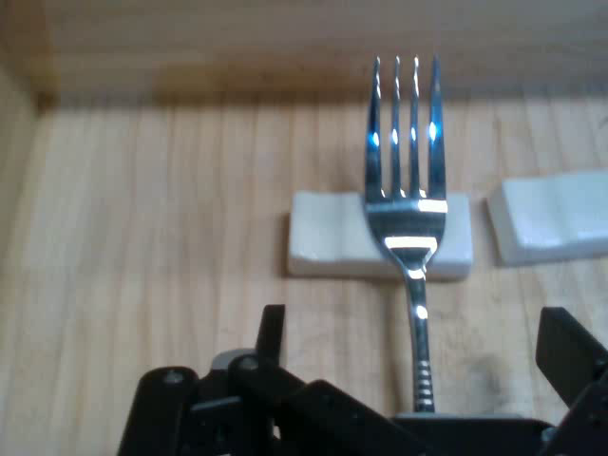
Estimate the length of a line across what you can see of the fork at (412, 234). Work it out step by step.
True size: about 2.6 cm
Opposite edges: (373, 234), (442, 234)
Size in pixels = 442 - 373 = 69 px
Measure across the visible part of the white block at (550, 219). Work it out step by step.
True size: about 3.4 cm
Opposite edges: (546, 176), (555, 259)
Size in pixels = sqrt((555 - 546)^2 + (259 - 176)^2) = 83 px
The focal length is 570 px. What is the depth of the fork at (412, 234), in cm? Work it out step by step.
Depth = focal length * true size / size in pixels = 570 * 2.6 / 69 = 21.5 cm
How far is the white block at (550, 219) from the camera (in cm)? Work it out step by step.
Depth = focal length * true size / size in pixels = 570 * 3.4 / 83 = 23.3 cm
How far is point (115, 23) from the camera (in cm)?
23.8
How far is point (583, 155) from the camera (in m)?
0.26
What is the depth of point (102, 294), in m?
0.24
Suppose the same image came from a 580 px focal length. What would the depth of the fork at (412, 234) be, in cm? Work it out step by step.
Depth = focal length * true size / size in pixels = 580 * 2.6 / 69 = 21.9 cm
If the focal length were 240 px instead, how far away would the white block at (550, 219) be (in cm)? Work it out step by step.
Depth = focal length * true size / size in pixels = 240 * 3.4 / 83 = 9.8 cm
